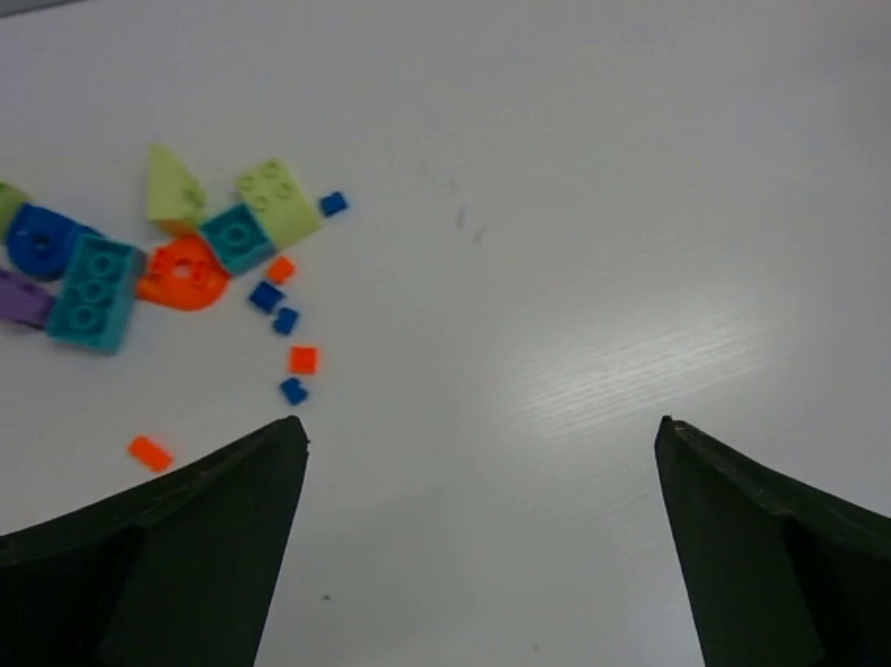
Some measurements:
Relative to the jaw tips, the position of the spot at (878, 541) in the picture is lower.
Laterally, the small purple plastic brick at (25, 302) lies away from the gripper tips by 0.258 m to the left.
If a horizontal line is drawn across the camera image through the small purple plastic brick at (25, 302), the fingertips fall below it.
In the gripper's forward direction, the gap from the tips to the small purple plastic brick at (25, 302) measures 0.159 m.
